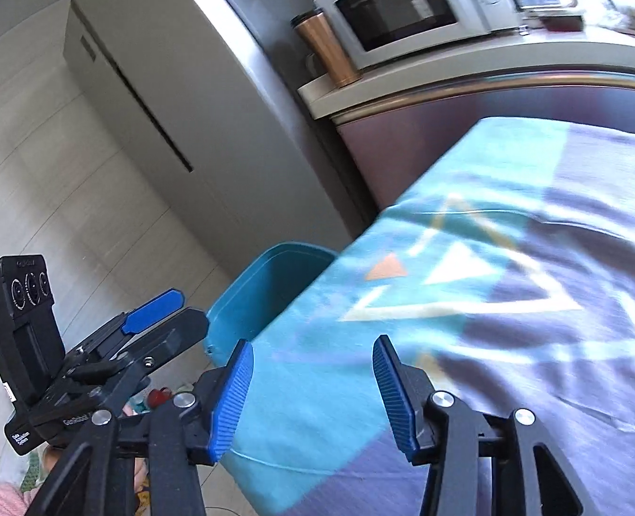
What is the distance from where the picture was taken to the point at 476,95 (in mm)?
387

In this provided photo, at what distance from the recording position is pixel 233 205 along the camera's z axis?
3.022 feet

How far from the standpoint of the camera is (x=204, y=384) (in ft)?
0.282

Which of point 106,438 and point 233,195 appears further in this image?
point 233,195

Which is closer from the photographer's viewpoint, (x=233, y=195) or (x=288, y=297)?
(x=288, y=297)

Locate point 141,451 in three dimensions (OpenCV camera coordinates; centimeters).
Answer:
(-5.1, 5.5, 5.8)

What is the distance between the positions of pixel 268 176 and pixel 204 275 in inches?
35.85

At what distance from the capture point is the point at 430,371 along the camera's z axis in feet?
0.441

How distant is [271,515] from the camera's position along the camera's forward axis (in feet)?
0.355

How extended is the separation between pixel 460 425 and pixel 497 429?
17 millimetres

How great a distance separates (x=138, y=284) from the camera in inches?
47.11

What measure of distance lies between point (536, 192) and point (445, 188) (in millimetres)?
84

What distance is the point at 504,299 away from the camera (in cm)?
13.9

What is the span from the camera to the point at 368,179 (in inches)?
26.76

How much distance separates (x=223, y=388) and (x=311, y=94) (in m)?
0.651

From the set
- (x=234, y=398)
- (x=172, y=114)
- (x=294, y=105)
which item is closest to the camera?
(x=234, y=398)

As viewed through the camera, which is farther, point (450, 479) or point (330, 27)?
point (330, 27)

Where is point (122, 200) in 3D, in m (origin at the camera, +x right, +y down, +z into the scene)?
(-0.904, -0.283, 1.118)

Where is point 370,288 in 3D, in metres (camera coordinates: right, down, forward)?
(0.037, 0.021, 0.203)

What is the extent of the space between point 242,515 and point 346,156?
4.102ft

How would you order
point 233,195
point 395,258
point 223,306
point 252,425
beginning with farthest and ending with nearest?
point 233,195
point 223,306
point 395,258
point 252,425

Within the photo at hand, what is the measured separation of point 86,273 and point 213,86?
3.367 ft

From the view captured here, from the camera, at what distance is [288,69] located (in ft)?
1.873
